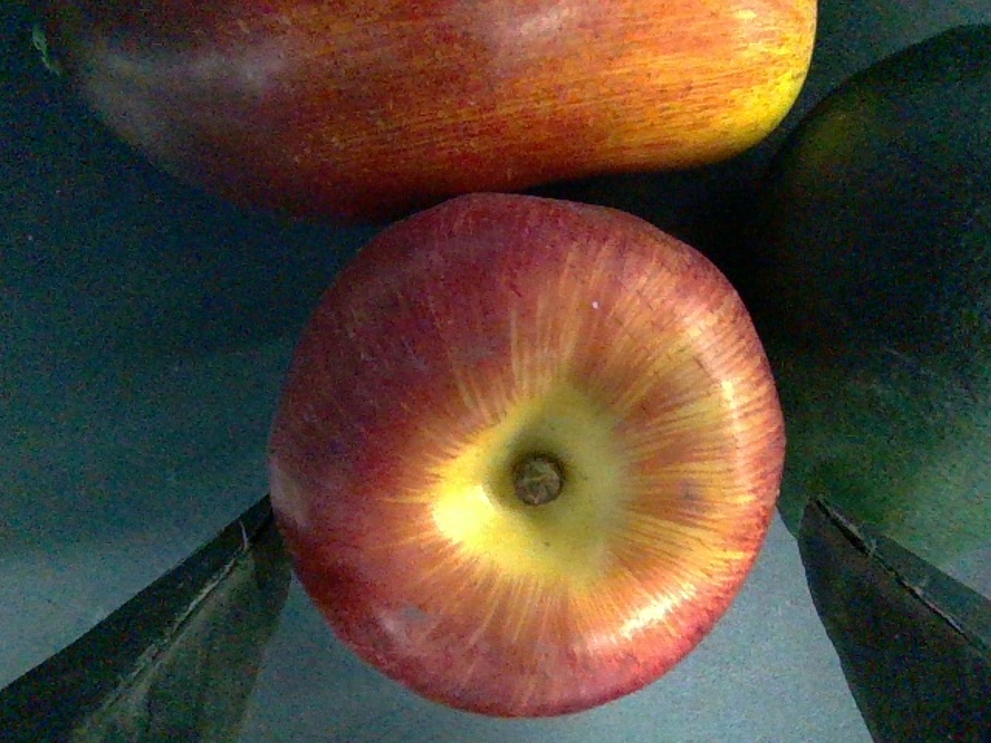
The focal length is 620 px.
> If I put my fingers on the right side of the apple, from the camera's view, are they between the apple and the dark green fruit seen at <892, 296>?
yes
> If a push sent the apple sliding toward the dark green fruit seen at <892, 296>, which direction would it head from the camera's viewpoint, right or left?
right
